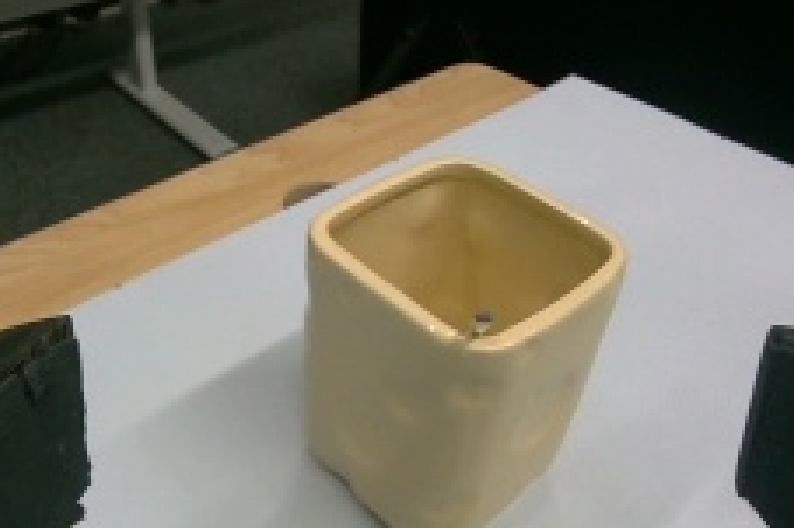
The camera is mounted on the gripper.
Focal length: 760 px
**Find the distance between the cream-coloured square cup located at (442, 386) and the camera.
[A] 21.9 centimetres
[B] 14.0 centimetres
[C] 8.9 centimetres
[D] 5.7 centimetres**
A

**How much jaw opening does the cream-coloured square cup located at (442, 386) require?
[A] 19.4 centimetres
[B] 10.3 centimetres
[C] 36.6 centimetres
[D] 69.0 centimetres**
B

